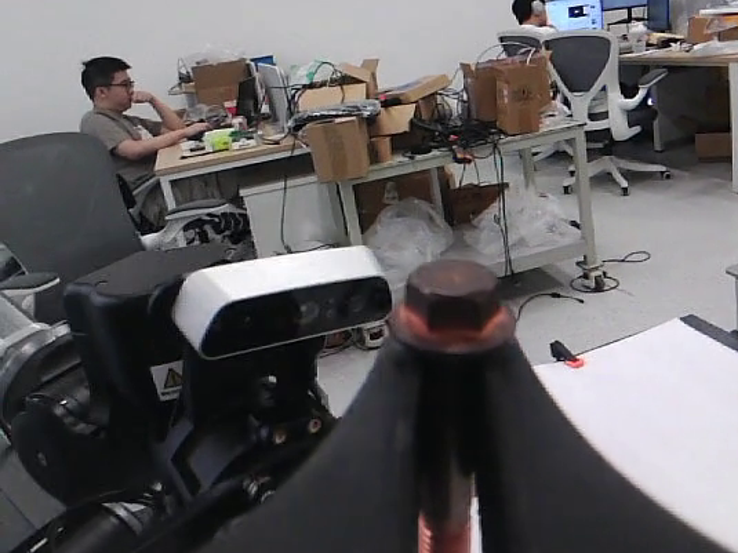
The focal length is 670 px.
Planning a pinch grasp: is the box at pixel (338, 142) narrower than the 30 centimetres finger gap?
Yes
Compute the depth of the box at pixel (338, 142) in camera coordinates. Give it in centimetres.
Approx. 221.5 centimetres
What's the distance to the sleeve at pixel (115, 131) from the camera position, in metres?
Approx. 3.268 metres
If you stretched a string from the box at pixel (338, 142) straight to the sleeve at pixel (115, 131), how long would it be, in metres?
Approx. 1.639 metres
